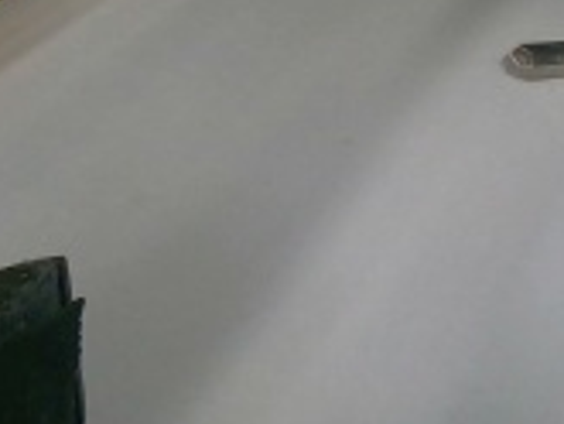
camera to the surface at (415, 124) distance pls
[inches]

8.5 in.

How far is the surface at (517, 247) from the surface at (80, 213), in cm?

It's about 11.1 cm.

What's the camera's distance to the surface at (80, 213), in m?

The depth is 0.189 m.

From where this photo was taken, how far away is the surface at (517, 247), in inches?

7.4 in.

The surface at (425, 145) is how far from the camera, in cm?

Its depth is about 21.1 cm.

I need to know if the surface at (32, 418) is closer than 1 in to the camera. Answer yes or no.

No.

